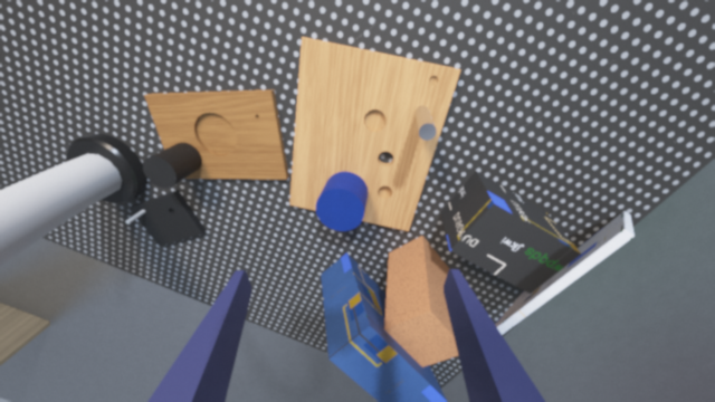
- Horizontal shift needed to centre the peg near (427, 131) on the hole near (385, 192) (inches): 3.8 inches
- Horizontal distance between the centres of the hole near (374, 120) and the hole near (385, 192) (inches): 3.3 inches
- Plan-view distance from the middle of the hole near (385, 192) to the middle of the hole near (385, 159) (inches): 1.6 inches
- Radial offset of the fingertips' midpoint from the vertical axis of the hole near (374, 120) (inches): 0.7 inches
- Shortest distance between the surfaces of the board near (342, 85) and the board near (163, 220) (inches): 5.6 inches
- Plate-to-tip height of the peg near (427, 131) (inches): 2.7 inches
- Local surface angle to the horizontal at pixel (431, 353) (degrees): 0 degrees
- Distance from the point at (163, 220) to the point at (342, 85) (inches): 12.1 inches
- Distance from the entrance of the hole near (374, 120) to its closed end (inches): 0.2 inches
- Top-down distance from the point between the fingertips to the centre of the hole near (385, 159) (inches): 1.0 inches
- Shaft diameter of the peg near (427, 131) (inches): 0.5 inches
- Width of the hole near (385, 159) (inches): 0.7 inches
